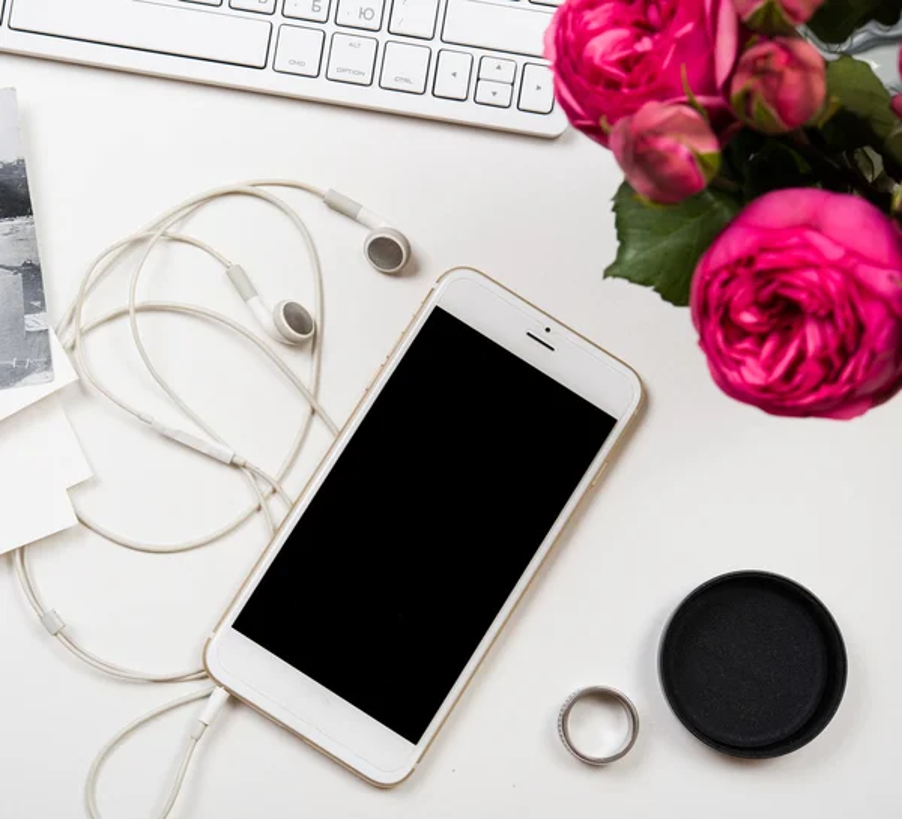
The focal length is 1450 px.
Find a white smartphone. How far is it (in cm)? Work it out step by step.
Position in the image: (421, 526)
Edges: (295, 729), (552, 319)
Size in the image = √((552 − 295)² + (729 − 319)²) = 484 px
Physical size ≈ 15.8 cm
Distance = focal length × physical size / size in the image = 1450 × 15.8 / 484 = 47.3 cm
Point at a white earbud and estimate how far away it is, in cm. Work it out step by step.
Position in the image: (378, 238)
Edges: (332, 191), (405, 265)
Size in the image = √((405 − 332)² + (265 − 191)²) = 104 px
Physical size ≈ 3.4 cm
Distance = focal length × physical size / size in the image = 1450 × 3.4 / 104 = 47.4 cm
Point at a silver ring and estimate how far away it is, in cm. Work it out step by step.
Position in the image: (600, 695)
Edges: (558, 719), (638, 728)
Size in the image = √((638 − 558)² + (728 − 719)²) = 81 px
Physical size ≈ 2.6 cm
Distance = focal length × physical size / size in the image = 1450 × 2.6 / 81 = 46.5 cm
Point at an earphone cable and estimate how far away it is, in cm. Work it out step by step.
Position in the image: (194, 441)
Edges: (99, 815), (217, 188)
Size in the image = √((217 − 99)² + (815 − 188)²) = 638 px
Physical size ≈ 21.1 cm
Distance = focal length × physical size / size in the image = 1450 × 21.1 / 638 = 48.0 cm
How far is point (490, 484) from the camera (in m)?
0.472
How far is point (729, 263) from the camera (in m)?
0.304
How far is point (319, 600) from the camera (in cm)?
47.2
